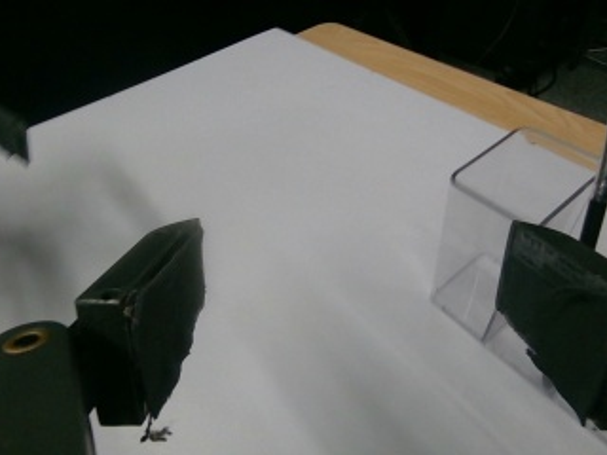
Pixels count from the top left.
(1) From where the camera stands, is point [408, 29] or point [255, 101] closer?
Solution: point [255, 101]
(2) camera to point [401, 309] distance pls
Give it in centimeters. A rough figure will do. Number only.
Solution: 26
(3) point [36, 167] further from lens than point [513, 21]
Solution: Nope.
